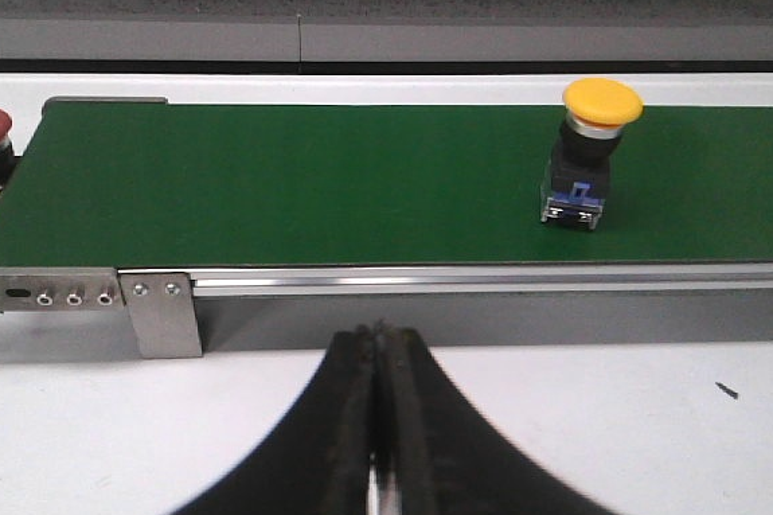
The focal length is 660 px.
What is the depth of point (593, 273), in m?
0.350
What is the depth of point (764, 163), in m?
0.417
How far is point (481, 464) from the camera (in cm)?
7.3
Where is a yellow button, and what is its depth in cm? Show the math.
Pixel: (601, 101)
Opposite edges: (565, 102), (641, 102)
Span in the image = 641 - 565 = 76 px
Physical span ≈ 3.8 cm
Distance from the camera = focal length · physical span / span in the image = 660 · 3.8 / 76 = 33.0 cm
